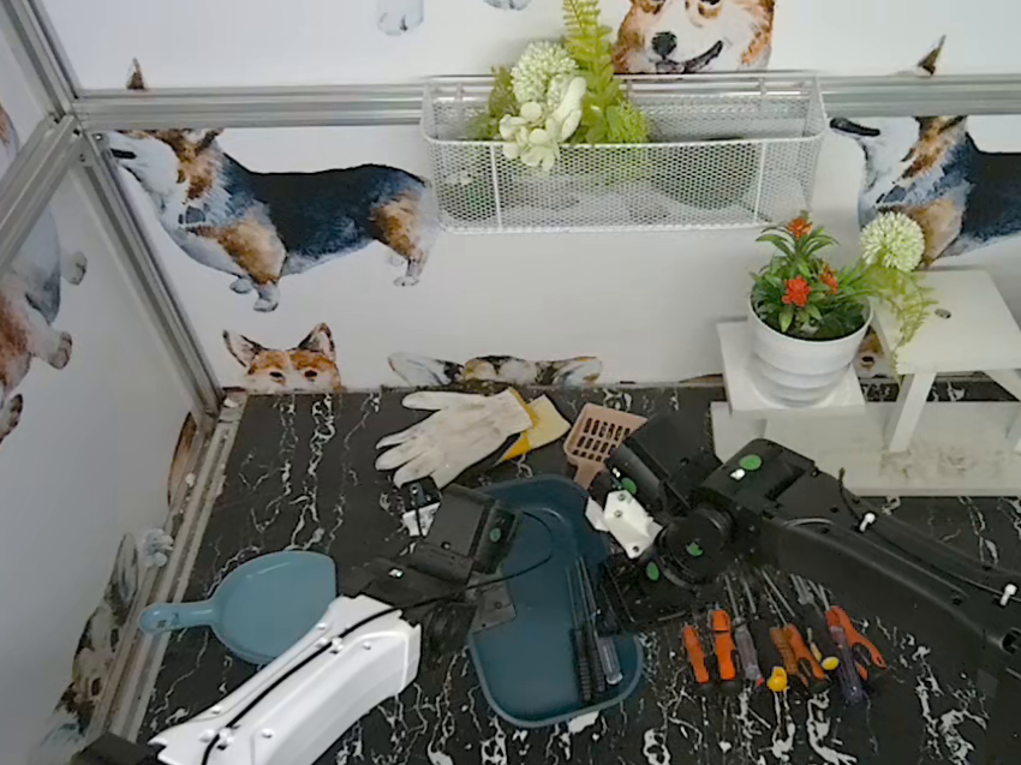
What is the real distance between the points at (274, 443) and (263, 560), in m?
0.201
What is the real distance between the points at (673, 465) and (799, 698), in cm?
39.0
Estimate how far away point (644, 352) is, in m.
1.240
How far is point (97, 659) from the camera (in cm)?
100.1
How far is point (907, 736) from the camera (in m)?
0.920
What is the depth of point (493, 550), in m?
0.710
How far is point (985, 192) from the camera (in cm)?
107.0
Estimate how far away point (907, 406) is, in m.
1.088
